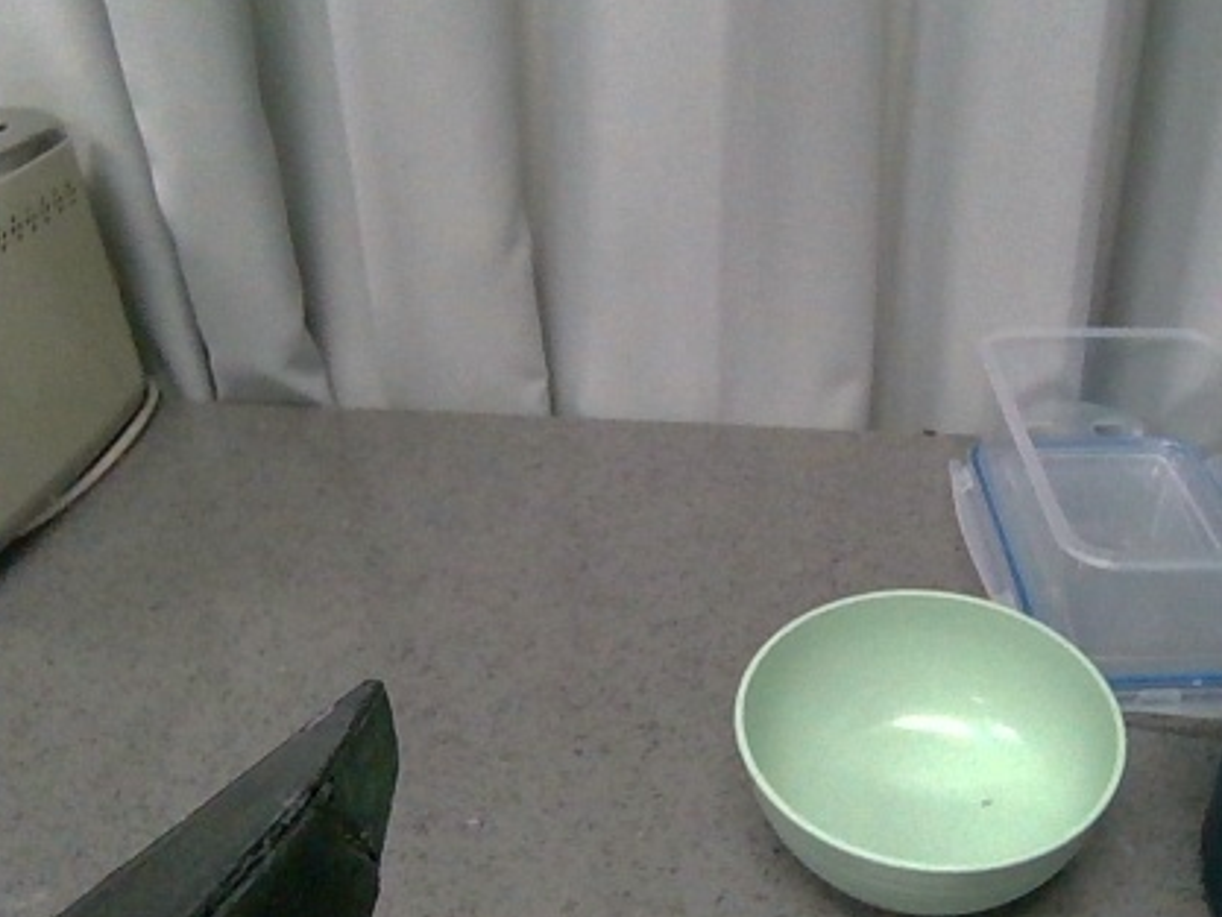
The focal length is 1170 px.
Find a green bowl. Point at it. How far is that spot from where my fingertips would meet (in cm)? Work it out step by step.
Where the fingertips would meet: pixel (848, 710), depth ~ 10.0 cm
Green bowl: pixel (927, 739), depth ~ 45.2 cm
Forward = object depth - fingertip depth = 45.2 - 10.0 = 35.2 cm
Right of the fingertips ~ 5.8 cm
Down from the fingertips ~ 9.1 cm
Straight-line distance = sqrt(forward**2 + right**2 + down**2) = sqrt(35.2**2 + 5.8**2 + 9.1**2) = 36.8 cm
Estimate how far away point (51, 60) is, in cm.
60.1
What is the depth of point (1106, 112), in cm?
58.7
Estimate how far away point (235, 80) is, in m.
0.593
